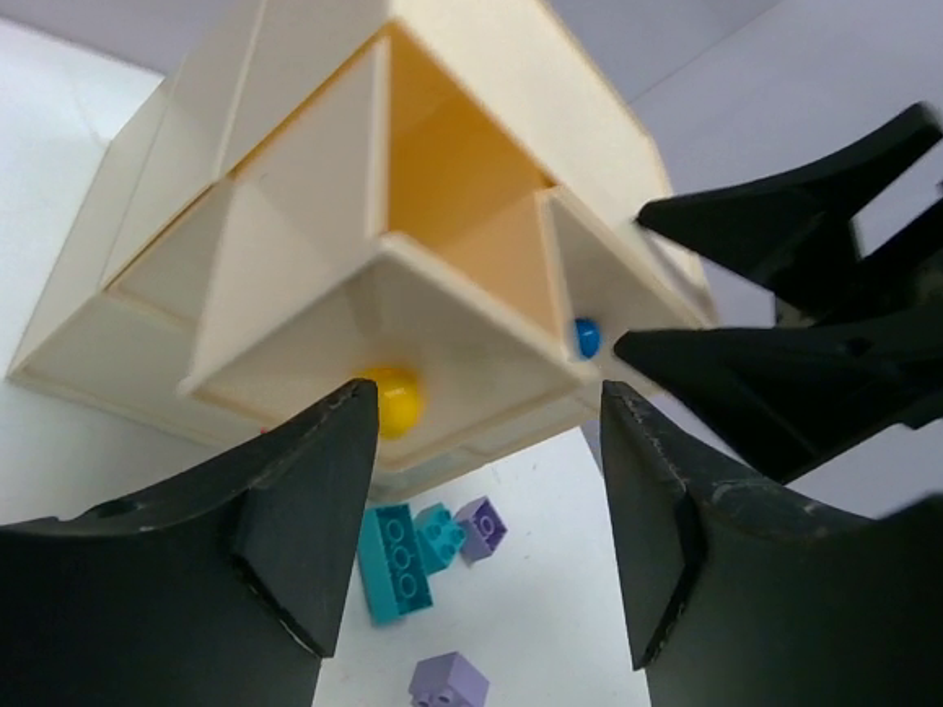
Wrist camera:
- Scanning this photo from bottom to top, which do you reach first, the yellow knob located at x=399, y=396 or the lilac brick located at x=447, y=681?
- the lilac brick
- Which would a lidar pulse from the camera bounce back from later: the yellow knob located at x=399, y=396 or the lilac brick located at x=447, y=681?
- the lilac brick
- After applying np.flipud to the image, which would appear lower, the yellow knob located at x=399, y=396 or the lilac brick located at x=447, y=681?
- the yellow knob
